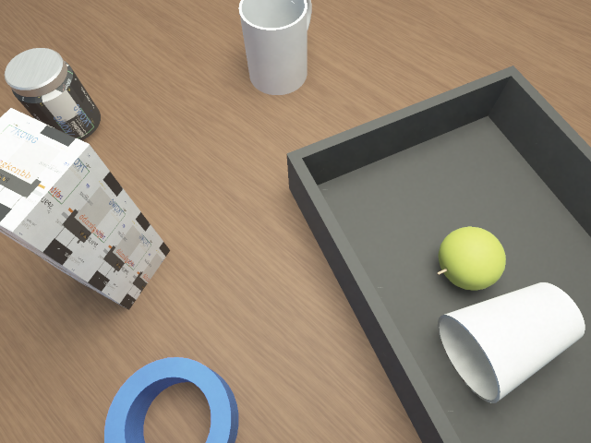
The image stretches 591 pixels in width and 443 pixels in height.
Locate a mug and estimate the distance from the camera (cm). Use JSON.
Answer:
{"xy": [277, 45], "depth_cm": 51.9}

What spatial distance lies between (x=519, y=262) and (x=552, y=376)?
12.1 cm

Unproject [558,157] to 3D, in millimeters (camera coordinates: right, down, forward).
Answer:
(302, -74, 486)

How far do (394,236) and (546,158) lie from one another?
0.673 feet

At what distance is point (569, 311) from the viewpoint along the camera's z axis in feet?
1.240

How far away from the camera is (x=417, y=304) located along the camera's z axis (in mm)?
457

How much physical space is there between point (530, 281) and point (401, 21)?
433 mm

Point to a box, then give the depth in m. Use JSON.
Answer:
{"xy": [73, 210], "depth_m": 0.323}

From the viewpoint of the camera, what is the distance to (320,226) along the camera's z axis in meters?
0.444

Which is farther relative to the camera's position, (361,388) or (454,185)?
(454,185)

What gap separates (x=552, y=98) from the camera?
1.910ft

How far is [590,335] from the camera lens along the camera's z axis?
1.440 ft

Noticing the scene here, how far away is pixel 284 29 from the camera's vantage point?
50.0 centimetres

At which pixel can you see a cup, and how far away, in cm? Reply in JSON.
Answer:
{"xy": [509, 338], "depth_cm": 36.0}

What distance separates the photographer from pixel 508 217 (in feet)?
1.642

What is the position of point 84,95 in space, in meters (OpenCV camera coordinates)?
(-0.267, -0.159, 0.534)

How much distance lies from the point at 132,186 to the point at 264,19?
286 mm

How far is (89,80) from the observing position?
616mm

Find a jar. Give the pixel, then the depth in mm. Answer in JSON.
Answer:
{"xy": [53, 92], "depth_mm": 492}

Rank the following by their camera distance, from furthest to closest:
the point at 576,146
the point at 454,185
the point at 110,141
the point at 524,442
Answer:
the point at 110,141 > the point at 454,185 > the point at 576,146 > the point at 524,442

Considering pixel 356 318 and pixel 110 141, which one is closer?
pixel 356 318
